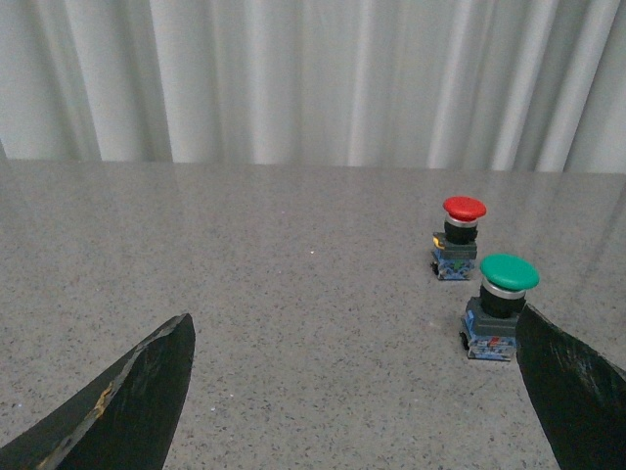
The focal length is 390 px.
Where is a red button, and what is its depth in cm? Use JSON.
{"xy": [466, 210], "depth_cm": 34.1}
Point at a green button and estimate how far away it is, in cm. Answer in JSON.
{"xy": [512, 273], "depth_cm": 25.4}
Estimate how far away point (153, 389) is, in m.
0.077
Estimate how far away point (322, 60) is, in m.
0.603
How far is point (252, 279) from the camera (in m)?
0.369
